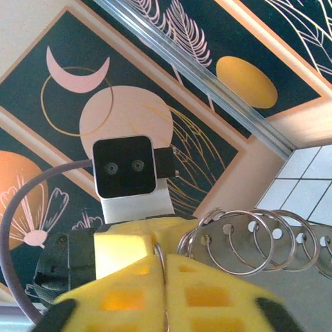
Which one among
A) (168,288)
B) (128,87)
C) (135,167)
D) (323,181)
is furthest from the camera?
(128,87)

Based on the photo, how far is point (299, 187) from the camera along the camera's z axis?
62.2 centimetres

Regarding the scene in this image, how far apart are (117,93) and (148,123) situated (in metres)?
0.12

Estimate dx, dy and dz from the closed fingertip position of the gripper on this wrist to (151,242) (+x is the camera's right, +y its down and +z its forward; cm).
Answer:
(-0.5, -0.7, 0.9)

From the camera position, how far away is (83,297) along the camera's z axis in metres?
0.06

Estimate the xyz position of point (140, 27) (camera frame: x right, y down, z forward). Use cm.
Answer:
(-7.0, -37.3, 73.3)

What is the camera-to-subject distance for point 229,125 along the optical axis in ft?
2.60

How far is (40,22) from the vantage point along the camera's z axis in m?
0.71

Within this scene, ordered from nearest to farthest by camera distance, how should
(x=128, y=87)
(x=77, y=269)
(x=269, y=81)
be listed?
(x=77, y=269) < (x=269, y=81) < (x=128, y=87)

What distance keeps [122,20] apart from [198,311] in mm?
808

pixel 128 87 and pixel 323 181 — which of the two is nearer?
pixel 323 181

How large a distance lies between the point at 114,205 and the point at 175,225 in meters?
0.08

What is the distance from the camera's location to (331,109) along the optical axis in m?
0.58

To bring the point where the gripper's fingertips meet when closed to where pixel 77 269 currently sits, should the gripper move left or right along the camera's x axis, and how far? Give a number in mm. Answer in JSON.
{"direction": "left", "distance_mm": 54}

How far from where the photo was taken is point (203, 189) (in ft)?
2.53

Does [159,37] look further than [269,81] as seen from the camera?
Yes

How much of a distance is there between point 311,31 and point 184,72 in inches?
14.42

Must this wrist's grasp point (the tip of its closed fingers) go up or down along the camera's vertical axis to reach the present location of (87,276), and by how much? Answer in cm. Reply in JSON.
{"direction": "down", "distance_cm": 3.3}

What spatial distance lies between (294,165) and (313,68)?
0.871 feet

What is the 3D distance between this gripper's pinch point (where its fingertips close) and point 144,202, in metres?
0.10

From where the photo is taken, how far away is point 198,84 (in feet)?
2.53

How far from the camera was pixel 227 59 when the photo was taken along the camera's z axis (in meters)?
0.66

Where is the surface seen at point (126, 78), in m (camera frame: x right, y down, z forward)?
(-0.109, -0.239, 0.746)

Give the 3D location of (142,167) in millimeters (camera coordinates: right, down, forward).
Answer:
(-17, 1, 194)

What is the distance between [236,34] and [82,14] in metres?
0.42

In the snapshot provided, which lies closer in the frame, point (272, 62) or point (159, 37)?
point (272, 62)

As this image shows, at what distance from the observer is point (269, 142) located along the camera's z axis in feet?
2.62
